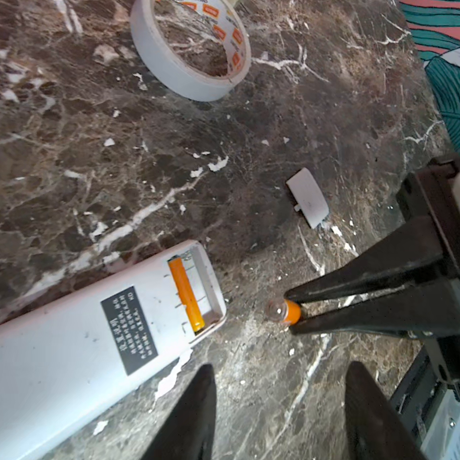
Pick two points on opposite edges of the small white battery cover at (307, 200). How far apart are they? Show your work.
True size ≈ 4.9 cm
Edges: (294, 175), (320, 222)
Size in the image = √((320 - 294)² + (222 - 175)²) = 54 px
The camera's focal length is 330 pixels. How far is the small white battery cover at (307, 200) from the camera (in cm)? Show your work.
Distance from the camera = focal length · true size / size in the image = 330 · 4.9 / 54 = 29.9 cm
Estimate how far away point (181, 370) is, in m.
0.201
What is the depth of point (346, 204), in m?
0.362
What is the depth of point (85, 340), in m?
0.157
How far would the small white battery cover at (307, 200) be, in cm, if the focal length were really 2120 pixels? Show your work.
Distance from the camera = focal length · true size / size in the image = 2120 · 4.9 / 54 = 192.4 cm
